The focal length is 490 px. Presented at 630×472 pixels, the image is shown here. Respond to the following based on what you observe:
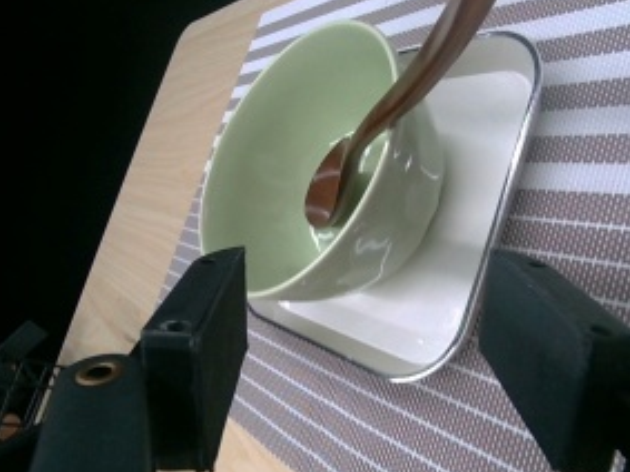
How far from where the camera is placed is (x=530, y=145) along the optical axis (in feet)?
0.648

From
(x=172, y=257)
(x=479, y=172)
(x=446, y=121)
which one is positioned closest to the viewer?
(x=479, y=172)

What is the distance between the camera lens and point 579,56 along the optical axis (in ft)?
0.638

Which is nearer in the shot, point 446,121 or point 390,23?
point 446,121

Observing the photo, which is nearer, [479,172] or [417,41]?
[479,172]

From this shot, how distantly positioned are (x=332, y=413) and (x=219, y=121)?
288 mm

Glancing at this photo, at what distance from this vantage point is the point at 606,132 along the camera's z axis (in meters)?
0.177

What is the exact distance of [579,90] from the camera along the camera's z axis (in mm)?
190

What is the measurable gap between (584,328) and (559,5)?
0.629 feet

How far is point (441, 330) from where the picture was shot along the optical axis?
7.75 inches

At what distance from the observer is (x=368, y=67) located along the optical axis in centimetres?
21.2

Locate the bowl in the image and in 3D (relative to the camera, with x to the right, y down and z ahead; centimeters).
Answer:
[292,192], at (-1.2, -2.3, 26.4)

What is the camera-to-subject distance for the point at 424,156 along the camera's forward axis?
182 mm

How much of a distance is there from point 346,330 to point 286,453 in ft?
0.232

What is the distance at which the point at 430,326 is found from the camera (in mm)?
202

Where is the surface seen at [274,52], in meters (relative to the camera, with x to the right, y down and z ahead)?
(-0.032, -0.148, 0.392)

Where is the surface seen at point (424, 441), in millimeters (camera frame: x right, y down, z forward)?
(43, 82, 190)

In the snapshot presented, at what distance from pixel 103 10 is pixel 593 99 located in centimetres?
112.5
